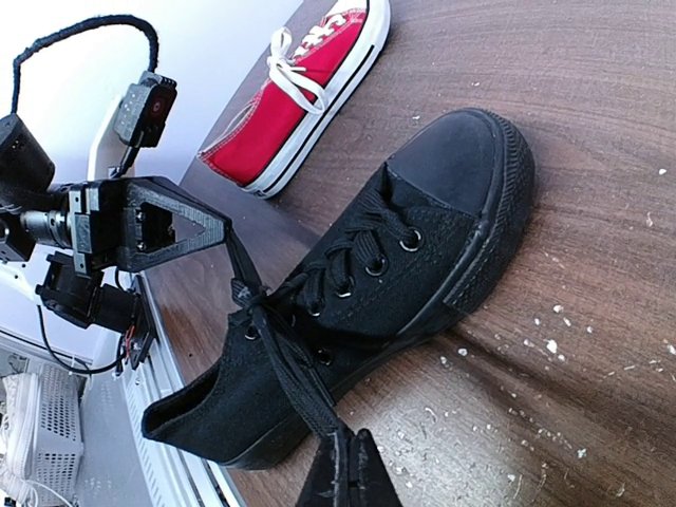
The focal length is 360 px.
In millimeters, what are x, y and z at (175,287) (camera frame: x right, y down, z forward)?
(-206, 45, 406)

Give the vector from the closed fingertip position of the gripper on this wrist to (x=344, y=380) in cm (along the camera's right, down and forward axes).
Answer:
(-0.1, 0.4, 6.3)

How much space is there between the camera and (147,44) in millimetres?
517

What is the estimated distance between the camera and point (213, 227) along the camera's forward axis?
227mm

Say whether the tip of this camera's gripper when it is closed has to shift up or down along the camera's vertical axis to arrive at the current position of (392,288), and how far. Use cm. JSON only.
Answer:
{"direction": "up", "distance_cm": 4.0}

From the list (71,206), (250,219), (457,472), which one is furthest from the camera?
(250,219)

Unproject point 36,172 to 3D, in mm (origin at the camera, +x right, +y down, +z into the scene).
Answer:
(-231, -59, 196)

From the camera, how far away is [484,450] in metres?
0.122

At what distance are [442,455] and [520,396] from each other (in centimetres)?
4.2

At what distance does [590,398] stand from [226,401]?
15.6 cm

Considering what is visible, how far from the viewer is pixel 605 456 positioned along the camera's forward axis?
3.51 inches

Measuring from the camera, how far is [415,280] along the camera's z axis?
0.446 feet

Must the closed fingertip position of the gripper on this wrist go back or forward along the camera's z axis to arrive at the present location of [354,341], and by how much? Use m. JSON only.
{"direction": "forward", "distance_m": 0.054}

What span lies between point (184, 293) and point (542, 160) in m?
0.373

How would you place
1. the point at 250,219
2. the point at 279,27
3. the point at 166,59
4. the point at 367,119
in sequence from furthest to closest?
the point at 279,27 → the point at 166,59 → the point at 250,219 → the point at 367,119

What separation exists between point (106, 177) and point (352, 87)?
217 mm

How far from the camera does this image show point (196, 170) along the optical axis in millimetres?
554

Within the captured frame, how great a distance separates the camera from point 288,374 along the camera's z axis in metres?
0.125

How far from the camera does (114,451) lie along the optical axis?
374mm

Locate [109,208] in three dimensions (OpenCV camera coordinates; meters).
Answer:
(-0.154, -0.028, 0.200)

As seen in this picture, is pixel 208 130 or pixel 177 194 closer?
pixel 177 194

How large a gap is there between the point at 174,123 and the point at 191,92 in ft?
0.222

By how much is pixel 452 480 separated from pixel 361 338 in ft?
0.243

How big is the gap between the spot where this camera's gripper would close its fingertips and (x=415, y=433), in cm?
6.8

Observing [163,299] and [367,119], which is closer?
[367,119]

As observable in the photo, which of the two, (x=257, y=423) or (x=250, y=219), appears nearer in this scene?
(x=257, y=423)

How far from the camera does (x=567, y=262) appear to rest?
0.426 feet
